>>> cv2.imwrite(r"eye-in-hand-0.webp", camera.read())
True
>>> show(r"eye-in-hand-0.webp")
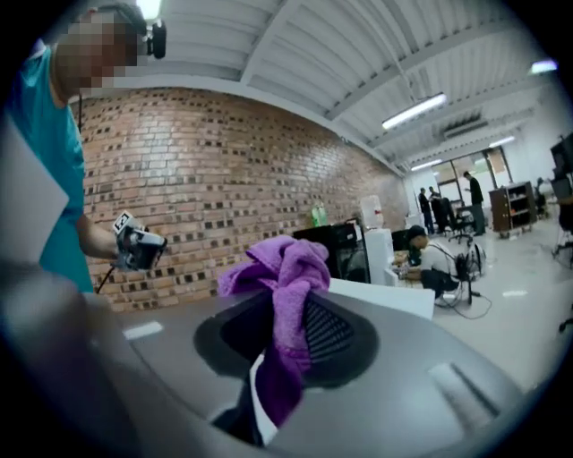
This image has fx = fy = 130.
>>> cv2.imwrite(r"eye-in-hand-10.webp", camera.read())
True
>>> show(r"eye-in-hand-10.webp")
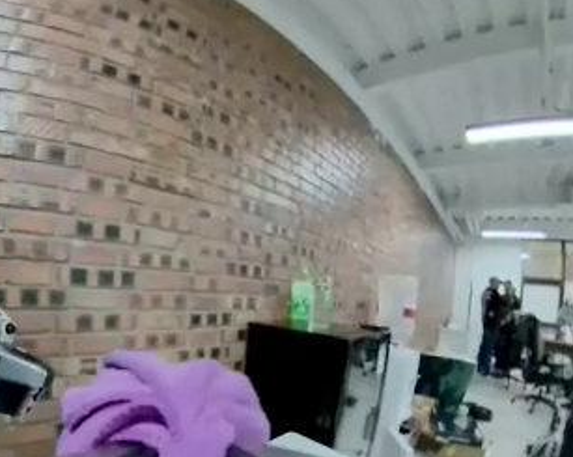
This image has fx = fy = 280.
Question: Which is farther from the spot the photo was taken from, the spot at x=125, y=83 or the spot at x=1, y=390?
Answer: The spot at x=125, y=83

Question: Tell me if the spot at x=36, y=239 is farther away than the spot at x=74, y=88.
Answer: No

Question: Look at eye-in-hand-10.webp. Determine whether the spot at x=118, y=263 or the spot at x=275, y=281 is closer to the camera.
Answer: The spot at x=118, y=263

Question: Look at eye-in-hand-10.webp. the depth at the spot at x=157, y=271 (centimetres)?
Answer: Approximately 75 cm

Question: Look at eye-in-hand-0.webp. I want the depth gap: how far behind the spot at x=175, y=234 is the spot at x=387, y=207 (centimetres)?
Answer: Approximately 193 cm

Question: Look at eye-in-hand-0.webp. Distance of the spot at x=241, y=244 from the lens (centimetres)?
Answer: Approximately 87 cm

